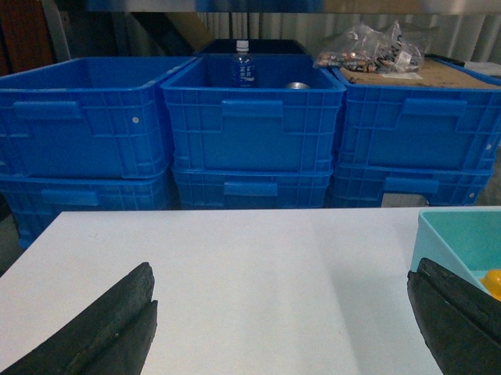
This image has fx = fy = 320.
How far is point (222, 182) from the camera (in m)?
0.619
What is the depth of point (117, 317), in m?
0.078
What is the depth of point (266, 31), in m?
1.881
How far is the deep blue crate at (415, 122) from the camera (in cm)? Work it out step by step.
True size ≈ 15.7 cm
Edges: (410, 167), (419, 87)
Size in the image = √((419 − 410)² + (167 − 87)²) = 81 px
Distance from the camera = focal length × true size ÷ size in the image = 320 × 15.7 ÷ 81 = 62.0 cm
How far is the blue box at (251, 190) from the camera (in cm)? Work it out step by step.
True size ≈ 29.1 cm
Edges: (178, 189), (324, 191)
Size in the image = √((324 − 178)² + (191 − 189)²) = 146 px
Distance from the camera = focal length × true size ÷ size in the image = 320 × 29.1 ÷ 146 = 63.8 cm
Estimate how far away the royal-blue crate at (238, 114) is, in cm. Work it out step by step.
True size ≈ 28.9 cm
Edges: (171, 114), (336, 114)
Size in the image = 336 − 171 = 165 px
Distance from the camera = focal length × true size ÷ size in the image = 320 × 28.9 ÷ 165 = 56.0 cm
